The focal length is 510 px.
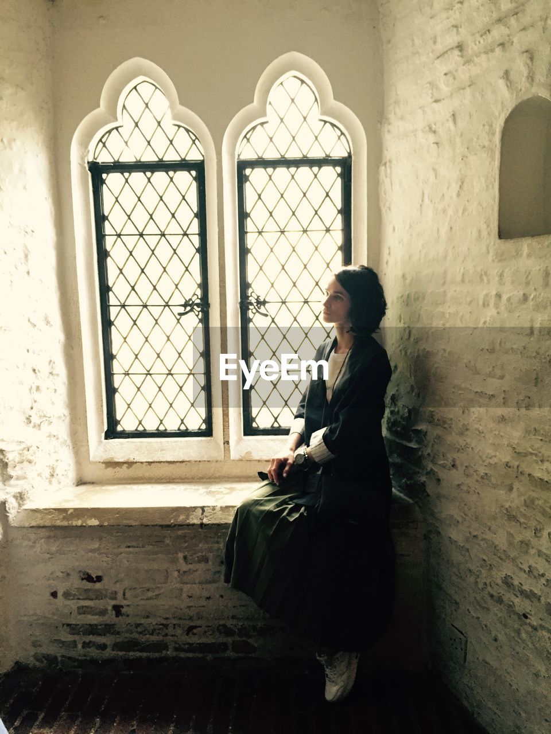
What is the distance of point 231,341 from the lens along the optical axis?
10.6 feet

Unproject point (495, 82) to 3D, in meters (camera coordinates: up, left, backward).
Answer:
(1.14, -0.88, -2.04)

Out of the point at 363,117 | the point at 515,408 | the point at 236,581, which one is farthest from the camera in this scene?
the point at 363,117

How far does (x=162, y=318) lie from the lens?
3281mm

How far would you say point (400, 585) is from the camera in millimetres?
2686

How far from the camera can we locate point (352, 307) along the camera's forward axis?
243cm

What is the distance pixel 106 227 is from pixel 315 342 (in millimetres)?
1531

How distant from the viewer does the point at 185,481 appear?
3250mm

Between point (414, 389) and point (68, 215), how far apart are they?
230cm

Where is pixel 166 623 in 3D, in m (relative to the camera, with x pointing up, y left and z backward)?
(-1.40, 0.60, -2.77)

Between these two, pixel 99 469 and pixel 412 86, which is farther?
pixel 99 469

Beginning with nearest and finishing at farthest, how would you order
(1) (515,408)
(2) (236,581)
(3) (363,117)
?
(1) (515,408) < (2) (236,581) < (3) (363,117)

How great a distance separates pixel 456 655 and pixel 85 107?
3.61m

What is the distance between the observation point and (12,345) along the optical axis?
2.78 m

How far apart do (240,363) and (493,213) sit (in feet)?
5.64

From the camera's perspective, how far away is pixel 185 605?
9.05 feet

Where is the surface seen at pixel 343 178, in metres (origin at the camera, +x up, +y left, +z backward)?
(1.18, -0.42, -3.17)

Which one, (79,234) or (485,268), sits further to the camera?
(79,234)

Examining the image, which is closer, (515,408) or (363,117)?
(515,408)

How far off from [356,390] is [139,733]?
185 centimetres

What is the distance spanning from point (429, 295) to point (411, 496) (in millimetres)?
1085

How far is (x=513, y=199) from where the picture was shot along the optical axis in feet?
6.97

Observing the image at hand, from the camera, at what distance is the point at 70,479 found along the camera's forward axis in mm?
3201
